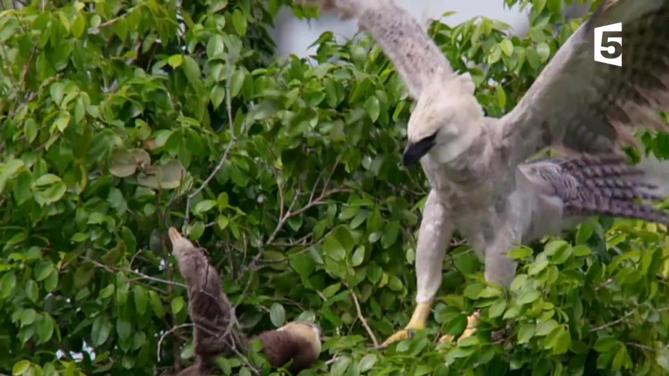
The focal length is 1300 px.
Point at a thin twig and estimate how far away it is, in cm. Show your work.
Pixel: (130, 271)
Endpoints: (77, 255), (186, 287)
Apparent size = sqrt((186 - 77)^2 + (287 - 255)^2) = 114 px
Physical size ≈ 16.2 cm
Depth = focal length * physical size / apparent size = 1300 * 16.2 / 114 = 184.7 cm
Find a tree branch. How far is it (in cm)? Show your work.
Pixel: (364, 319)
Endpoints: (351, 290), (376, 347)
Apparent size = sqrt((376 - 351)^2 + (347 - 290)^2) = 62 px
Physical size ≈ 9.2 cm
Depth = focal length * physical size / apparent size = 1300 * 9.2 / 62 = 192.9 cm
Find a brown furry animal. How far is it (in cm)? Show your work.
Pixel: (226, 324)
Endpoints: (168, 231), (302, 369)
Apparent size = sqrt((302 - 168)^2 + (369 - 231)^2) = 192 px
Physical size ≈ 26.0 cm
Depth = focal length * physical size / apparent size = 1300 * 26.0 / 192 = 176.0 cm
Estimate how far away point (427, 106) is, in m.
1.864
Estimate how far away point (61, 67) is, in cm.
195.0
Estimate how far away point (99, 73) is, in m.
2.020
